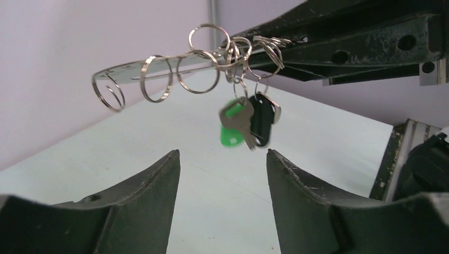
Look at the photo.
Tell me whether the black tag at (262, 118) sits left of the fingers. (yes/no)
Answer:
no
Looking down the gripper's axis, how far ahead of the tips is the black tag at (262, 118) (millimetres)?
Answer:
24
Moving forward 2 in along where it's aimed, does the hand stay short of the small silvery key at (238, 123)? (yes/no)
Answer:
no
